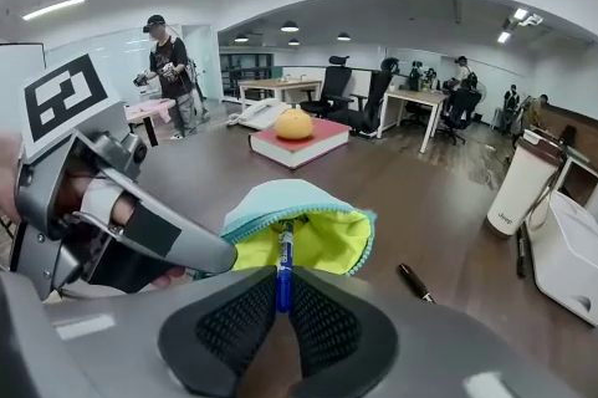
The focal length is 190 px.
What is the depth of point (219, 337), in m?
0.062
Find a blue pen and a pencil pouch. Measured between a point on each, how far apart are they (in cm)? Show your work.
Blue pen: at (286, 236), depth ~ 12.9 cm
Pencil pouch: at (333, 235), depth ~ 14.6 cm
Difference across the image ~ 3.9 cm
Depth difference = 14.6 - 12.9 = 1.7 cm
Straight-line distance = sqrt(difference across the image**2 + depth difference**2) = sqrt(3.9**2 + 1.7**2) = 4.3 cm
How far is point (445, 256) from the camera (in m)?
0.218
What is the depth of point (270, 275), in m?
0.098
